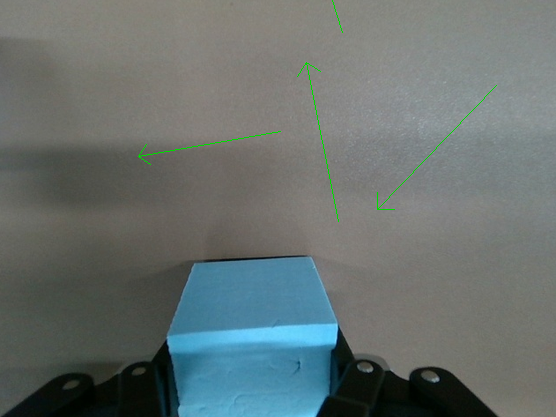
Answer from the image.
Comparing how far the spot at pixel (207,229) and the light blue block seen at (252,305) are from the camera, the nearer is the light blue block seen at (252,305).
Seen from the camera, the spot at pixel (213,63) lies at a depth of 6.4 inches.
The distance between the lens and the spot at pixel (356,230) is 7.0 inches.
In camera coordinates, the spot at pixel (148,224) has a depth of 7.0 inches.
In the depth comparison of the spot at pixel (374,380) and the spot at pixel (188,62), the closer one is the spot at pixel (374,380).
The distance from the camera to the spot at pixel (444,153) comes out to 6.7 inches.
